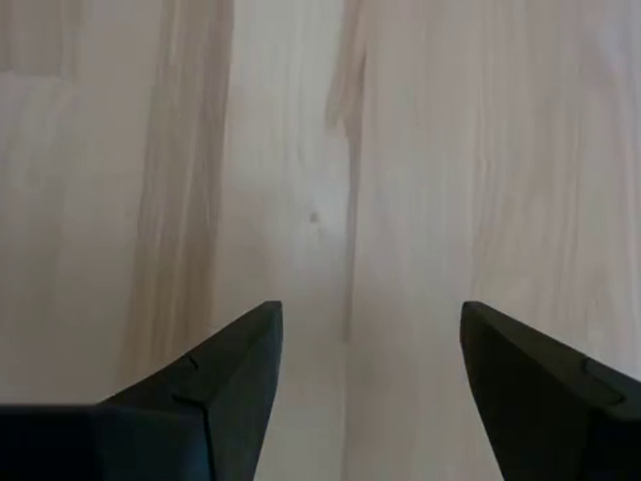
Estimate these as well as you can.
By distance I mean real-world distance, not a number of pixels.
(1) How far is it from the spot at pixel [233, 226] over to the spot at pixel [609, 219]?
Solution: 0.153 meters
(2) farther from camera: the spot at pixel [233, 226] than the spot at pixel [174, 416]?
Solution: Yes
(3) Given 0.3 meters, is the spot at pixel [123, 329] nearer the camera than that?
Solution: Yes
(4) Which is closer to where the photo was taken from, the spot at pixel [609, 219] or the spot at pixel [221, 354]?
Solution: The spot at pixel [221, 354]
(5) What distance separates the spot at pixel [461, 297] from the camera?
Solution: 0.160 meters
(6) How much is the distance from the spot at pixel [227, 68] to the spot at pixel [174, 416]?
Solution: 0.123 meters
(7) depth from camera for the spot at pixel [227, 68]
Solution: 0.146 meters
